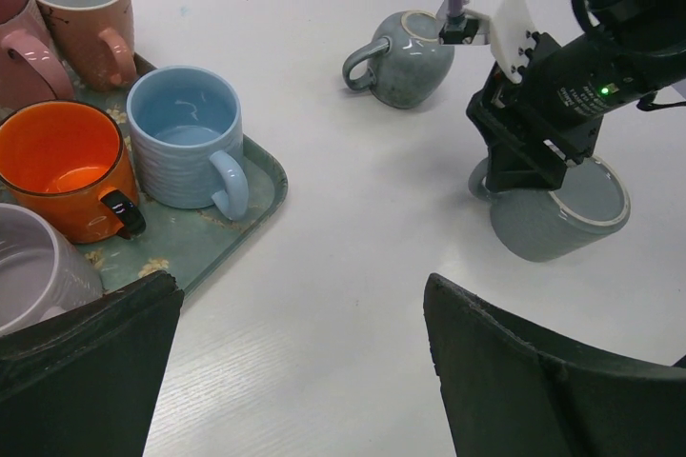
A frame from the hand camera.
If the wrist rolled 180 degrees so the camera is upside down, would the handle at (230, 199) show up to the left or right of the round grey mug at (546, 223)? right
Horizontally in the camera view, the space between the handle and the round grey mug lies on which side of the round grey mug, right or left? left
